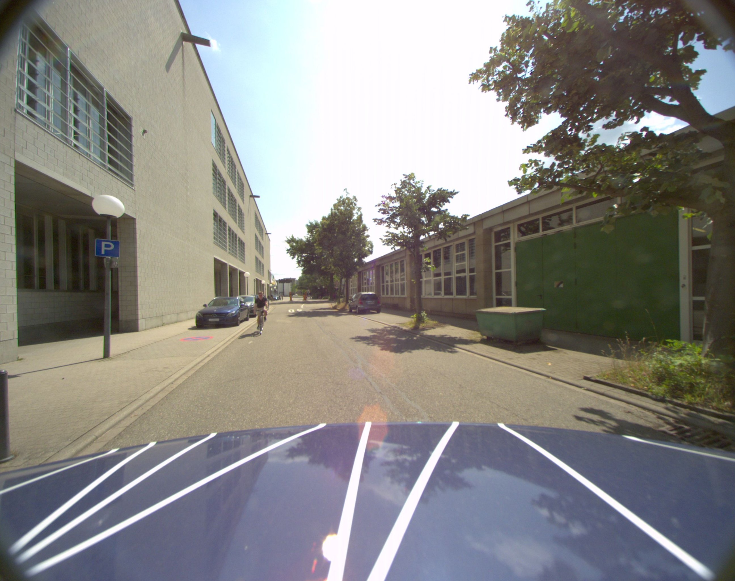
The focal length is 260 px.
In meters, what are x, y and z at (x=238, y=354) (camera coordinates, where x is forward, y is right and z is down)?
(7.33, -3.69, 1.73)

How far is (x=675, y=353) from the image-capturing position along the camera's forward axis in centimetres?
402

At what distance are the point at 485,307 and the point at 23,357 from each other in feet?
50.1

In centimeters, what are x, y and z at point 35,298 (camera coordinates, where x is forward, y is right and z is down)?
(923, -1193, 19)

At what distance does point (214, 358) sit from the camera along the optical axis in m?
7.05

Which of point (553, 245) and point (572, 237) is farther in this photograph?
point (553, 245)

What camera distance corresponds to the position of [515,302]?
34.7 feet

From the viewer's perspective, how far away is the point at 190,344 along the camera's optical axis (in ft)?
28.7

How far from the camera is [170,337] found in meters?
10.1

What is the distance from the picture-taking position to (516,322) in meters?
6.72

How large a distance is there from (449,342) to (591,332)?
14.0 ft

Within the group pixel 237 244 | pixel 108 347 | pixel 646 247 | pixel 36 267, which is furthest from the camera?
pixel 237 244

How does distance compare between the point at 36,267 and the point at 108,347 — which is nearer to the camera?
the point at 108,347

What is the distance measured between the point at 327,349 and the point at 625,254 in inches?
344

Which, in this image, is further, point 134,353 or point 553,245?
point 553,245

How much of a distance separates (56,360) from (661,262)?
15.4m

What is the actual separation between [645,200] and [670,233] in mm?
3780

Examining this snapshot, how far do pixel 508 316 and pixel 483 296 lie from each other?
14.7 ft

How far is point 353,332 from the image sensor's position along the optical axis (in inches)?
420

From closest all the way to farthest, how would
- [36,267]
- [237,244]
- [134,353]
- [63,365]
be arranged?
[63,365] < [134,353] < [36,267] < [237,244]

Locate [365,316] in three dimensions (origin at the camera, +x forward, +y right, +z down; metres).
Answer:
(17.72, -0.25, 1.55)

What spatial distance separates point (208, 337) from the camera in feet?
33.0

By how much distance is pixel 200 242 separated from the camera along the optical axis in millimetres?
18454
